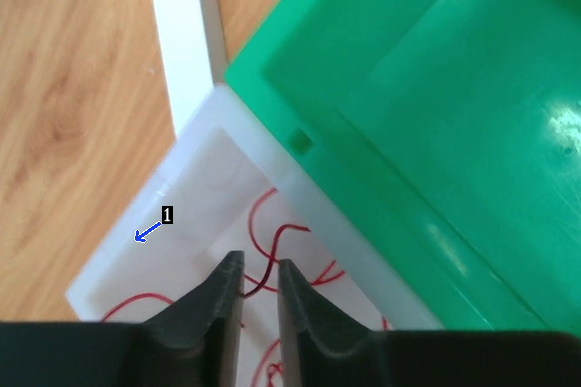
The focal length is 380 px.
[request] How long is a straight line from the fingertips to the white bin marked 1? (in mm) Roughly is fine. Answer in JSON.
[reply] {"answer_mm": 49}
